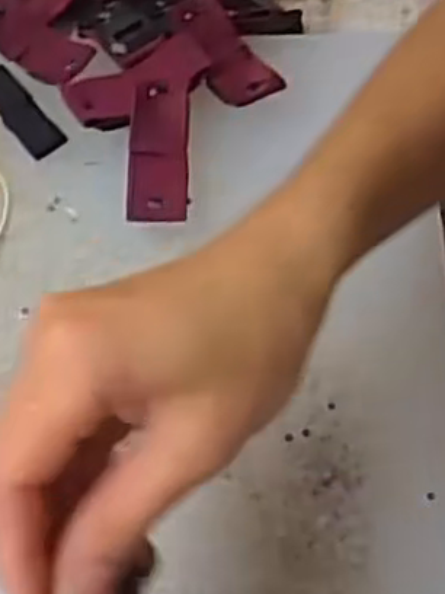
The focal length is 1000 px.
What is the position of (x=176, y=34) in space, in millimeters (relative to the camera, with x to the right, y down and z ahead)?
(-21, -120, 448)

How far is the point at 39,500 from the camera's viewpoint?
26.4cm

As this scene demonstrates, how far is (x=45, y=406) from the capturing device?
25.8 centimetres

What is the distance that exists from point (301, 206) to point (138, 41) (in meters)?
0.181

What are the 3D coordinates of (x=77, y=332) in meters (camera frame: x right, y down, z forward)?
(-0.038, 0.009, 0.262)

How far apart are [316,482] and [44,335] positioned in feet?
0.486

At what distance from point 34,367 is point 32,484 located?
1.14 inches

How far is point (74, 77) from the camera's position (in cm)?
44.0

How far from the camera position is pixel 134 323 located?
10.47 inches

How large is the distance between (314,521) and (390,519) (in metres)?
0.027

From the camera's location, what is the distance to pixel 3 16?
0.459 m

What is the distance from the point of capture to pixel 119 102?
432 mm

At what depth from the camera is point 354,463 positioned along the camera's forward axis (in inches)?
14.94

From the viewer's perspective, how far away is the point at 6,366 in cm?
39.6

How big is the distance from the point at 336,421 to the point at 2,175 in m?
0.178

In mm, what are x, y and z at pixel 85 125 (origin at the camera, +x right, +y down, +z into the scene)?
(-60, -75, 430)

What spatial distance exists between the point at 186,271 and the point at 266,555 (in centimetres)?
12.5

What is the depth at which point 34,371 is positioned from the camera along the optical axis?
260mm
